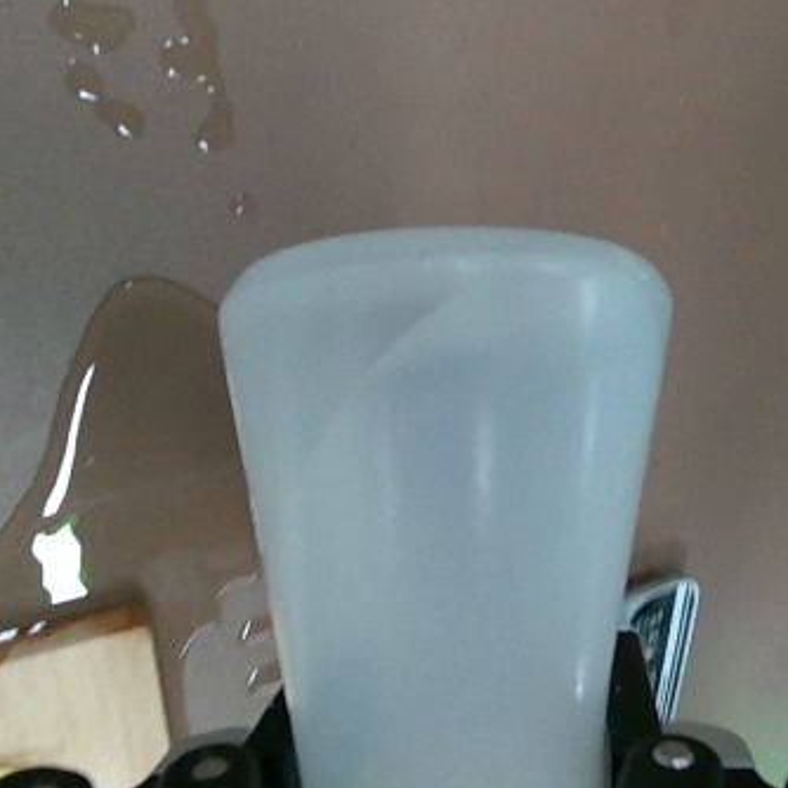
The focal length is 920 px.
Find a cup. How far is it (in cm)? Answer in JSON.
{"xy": [447, 385], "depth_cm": 12.1}
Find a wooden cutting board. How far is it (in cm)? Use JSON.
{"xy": [64, 697], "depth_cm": 37.0}
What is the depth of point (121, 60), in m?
0.288
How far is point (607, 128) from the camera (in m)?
0.389
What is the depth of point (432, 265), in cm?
12.2
